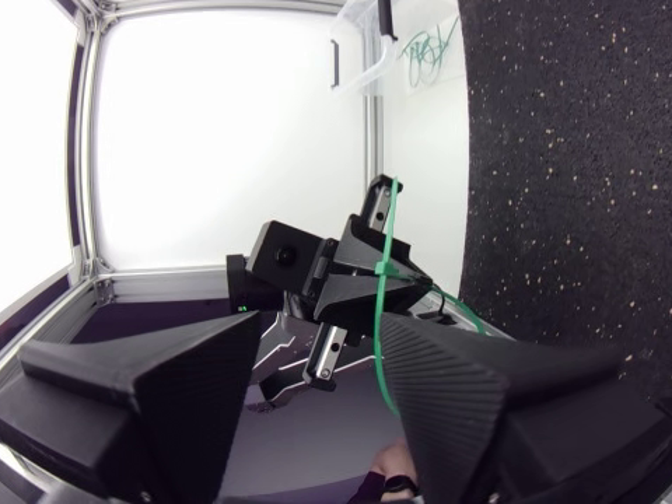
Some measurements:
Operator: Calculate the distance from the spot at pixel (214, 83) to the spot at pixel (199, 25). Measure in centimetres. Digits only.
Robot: 18
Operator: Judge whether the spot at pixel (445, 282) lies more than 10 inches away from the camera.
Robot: Yep.
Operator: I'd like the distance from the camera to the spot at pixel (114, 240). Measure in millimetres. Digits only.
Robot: 662
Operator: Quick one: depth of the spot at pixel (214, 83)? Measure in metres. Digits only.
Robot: 0.66
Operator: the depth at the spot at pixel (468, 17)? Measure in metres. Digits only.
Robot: 0.39
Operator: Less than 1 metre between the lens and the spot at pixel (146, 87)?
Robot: Yep.
